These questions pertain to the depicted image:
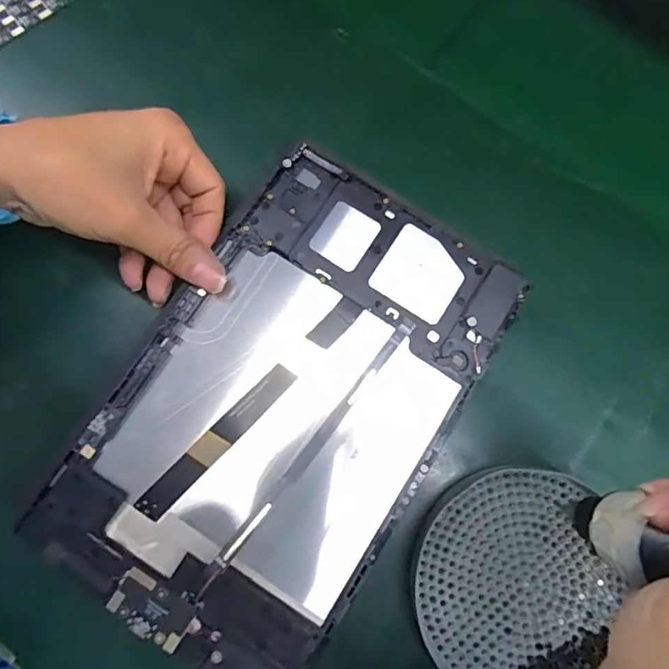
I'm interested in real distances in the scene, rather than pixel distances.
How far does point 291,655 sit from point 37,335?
8.32 inches

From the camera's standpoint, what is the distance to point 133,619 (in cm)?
24.5

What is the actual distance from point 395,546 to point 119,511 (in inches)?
5.46

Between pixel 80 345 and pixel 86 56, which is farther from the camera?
pixel 86 56

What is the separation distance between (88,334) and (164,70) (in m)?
0.182

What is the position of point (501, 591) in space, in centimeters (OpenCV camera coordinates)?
(8.5, 13.0, 26.7)

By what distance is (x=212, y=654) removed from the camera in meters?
0.243

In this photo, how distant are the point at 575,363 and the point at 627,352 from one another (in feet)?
0.095

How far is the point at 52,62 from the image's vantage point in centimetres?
33.1

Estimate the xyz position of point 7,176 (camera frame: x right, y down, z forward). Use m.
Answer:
(-0.139, -0.067, 0.224)

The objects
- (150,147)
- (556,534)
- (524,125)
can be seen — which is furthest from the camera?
(524,125)

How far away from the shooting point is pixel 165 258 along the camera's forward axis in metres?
0.254

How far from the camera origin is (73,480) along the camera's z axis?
0.254m

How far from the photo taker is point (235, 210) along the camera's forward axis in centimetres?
27.9

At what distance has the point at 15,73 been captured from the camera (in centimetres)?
32.7

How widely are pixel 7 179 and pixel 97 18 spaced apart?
0.164 m

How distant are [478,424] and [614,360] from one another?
86 mm

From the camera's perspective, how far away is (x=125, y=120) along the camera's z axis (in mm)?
246

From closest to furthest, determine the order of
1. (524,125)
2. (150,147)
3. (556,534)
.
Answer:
1. (150,147)
2. (556,534)
3. (524,125)

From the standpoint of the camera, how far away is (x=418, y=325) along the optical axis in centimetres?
26.8

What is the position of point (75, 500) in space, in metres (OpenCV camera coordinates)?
(-0.122, 0.078, 0.253)

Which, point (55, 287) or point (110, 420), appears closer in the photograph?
point (110, 420)
